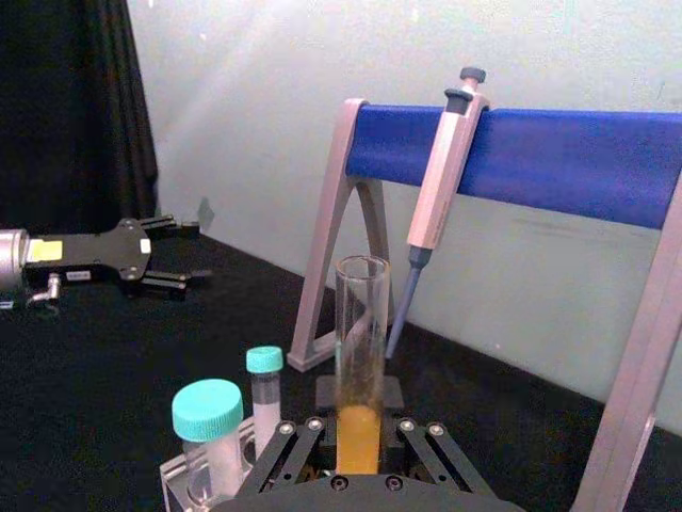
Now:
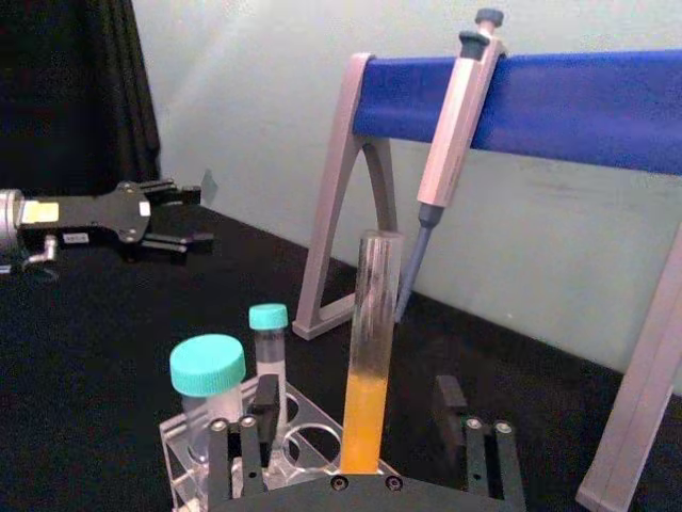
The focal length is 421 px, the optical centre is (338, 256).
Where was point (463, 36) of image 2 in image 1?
[448, 93]
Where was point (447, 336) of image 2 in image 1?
[437, 367]
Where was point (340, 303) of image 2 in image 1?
[334, 334]
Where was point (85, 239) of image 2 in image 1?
[87, 276]
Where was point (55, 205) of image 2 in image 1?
[59, 243]
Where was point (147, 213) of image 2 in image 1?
[148, 251]
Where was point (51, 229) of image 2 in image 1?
[55, 268]
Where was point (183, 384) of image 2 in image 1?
[185, 430]
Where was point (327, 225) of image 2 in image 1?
[321, 261]
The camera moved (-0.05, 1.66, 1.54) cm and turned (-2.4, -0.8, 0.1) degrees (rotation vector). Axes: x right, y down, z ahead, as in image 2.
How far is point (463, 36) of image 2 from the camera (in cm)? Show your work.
Same point in image 1: (448, 93)
Lens distortion: small
With the camera's turn undone = (448, 93) rotated by (2.4, 0.8, -0.1) degrees = (456, 72)
Shift in y = 72 - 36 = 36 px
Pixels from centre = 72 - 256 = -184 px
Depth = (focal length × move down - pixels from centre × move ahead) / shift = (421 × 1.66 - (-184) × 1.54) / 36 = (698.86 - (-283.36)) / 36 = 982.22 / 36 = 27.3 cm
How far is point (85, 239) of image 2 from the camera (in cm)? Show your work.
Same point in image 1: (87, 276)
Lens distortion: small
With the camera's turn undone = (87, 276) rotated by (2.4, 0.8, -0.1) degrees = (95, 259)
Shift in y = 259 - 239 = 20 px
Pixels from centre = 259 - 256 = 3 px
Depth = (focal length × move down - pixels from centre × move ahead) / shift = (421 × 1.66 - 3 × 1.54) / 20 = (698.86 - 4.62) / 20 = 694.24 / 20 = 34.7 cm
